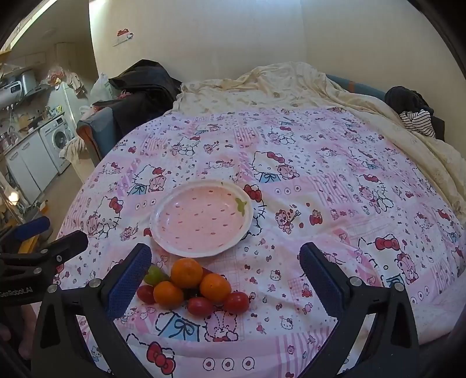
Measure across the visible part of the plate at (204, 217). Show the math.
True size ~ 19.7 cm
Opposite edges: (150, 229), (252, 208)
Apparent size = sqrt((252 - 150)**2 + (229 - 208)**2) = 104 px
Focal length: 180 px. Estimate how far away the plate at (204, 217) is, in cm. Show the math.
Depth = focal length * true size / apparent size = 180 * 19.7 / 104 = 34.1 cm
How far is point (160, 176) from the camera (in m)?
0.442
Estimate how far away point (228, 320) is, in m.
0.194
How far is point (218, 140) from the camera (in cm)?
59.1
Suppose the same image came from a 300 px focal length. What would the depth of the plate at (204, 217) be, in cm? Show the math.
Depth = focal length * true size / apparent size = 300 * 19.7 / 104 = 56.8 cm
